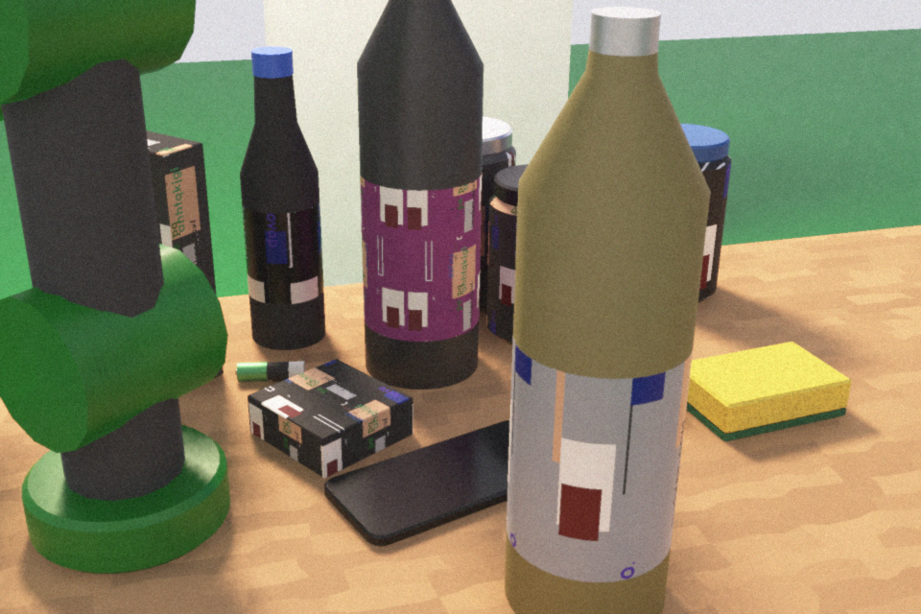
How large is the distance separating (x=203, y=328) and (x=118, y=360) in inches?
2.27

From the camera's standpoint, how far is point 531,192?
48.0cm

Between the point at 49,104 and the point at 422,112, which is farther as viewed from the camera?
the point at 422,112

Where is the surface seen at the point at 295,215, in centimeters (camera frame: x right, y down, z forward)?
(-12.5, -6.9, 81.2)

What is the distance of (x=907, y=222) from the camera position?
3119 millimetres

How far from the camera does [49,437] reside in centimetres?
57.7

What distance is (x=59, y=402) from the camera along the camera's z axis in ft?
1.833

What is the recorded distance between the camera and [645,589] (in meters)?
0.548

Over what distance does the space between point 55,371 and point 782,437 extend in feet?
1.556

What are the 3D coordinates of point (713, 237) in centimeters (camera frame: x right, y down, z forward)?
(21.7, -6.0, 92.0)

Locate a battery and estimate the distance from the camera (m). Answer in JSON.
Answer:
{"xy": [269, 370], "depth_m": 0.799}

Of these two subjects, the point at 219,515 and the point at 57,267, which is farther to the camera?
the point at 219,515

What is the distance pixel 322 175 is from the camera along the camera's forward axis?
239.1 cm

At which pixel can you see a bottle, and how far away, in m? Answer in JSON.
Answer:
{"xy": [602, 335], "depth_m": 0.479}

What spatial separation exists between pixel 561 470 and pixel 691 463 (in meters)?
0.223

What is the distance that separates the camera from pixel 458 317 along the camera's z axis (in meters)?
0.784

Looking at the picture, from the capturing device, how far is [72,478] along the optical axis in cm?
60.7

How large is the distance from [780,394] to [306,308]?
0.364 m

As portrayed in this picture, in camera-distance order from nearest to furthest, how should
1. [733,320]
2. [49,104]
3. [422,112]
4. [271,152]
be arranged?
[49,104], [422,112], [271,152], [733,320]
